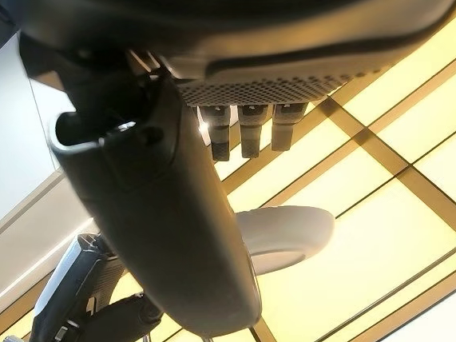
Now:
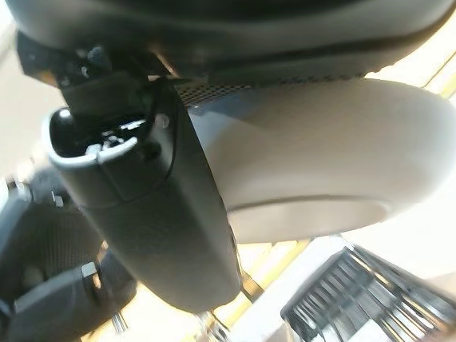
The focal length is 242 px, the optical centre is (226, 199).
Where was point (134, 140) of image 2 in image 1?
moved
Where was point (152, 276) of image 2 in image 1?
on the gripper
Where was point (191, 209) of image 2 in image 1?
on the gripper
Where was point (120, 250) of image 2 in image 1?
on the gripper
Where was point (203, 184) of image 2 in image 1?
on the gripper
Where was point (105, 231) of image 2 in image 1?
on the gripper
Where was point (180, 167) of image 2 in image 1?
on the gripper
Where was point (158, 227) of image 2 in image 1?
on the gripper
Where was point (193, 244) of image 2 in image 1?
on the gripper
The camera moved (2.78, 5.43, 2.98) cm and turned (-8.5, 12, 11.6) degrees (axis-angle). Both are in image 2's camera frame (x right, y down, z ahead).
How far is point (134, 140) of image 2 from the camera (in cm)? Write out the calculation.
Match in image 1: it moved, so can't triangulate
Depth ≈ 5.2 cm
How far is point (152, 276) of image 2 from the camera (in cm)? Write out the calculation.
Match in image 1: it moves with the camera, so can't triangulate
Depth ≈ 7.8 cm
